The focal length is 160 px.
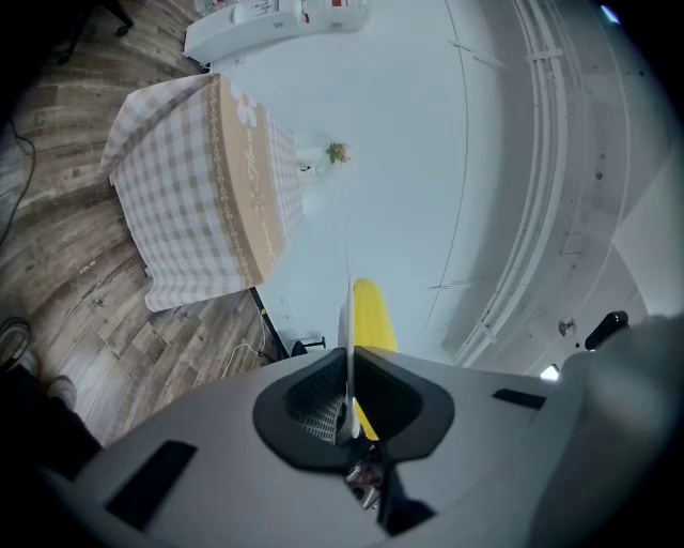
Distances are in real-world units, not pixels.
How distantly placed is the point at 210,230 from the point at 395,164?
1207 millimetres

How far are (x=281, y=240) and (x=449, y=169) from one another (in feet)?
4.443

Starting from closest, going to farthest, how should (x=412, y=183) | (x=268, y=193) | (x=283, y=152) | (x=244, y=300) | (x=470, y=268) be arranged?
(x=268, y=193), (x=283, y=152), (x=412, y=183), (x=244, y=300), (x=470, y=268)

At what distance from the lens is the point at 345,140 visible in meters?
0.948

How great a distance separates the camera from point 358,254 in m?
1.390

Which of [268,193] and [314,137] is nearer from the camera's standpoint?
[268,193]

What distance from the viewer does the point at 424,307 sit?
1.769 metres

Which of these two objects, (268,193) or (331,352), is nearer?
(331,352)

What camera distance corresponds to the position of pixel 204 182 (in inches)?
11.53

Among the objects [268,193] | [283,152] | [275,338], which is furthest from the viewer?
[275,338]

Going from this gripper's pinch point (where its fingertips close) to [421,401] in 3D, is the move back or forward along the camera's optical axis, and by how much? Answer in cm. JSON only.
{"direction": "back", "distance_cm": 6.1}

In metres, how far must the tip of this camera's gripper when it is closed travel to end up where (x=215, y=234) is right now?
0.480

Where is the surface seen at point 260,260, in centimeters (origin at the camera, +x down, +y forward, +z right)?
(-2.7, 45.4, -25.8)

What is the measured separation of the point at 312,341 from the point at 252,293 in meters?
0.969

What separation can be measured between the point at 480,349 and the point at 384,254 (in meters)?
1.758

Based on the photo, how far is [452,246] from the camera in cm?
138.7

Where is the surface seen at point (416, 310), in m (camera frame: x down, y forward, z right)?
(0.490, 1.780, 0.837)

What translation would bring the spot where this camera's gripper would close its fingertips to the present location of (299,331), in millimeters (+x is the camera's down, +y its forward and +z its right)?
(694, 1725, -560)

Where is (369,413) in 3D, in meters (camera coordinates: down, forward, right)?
(0.093, 0.083, 0.015)

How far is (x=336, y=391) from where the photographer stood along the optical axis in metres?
0.089

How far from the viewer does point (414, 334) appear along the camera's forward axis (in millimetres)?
2010

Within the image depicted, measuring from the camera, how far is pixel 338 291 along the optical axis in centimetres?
157.5

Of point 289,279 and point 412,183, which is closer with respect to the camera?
point 412,183

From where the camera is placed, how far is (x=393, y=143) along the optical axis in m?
0.960

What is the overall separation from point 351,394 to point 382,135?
1.355 meters

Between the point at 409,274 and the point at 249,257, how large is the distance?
1.427m

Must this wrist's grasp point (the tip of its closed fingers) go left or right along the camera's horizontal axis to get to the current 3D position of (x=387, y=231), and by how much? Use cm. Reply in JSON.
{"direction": "right", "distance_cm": 34.2}
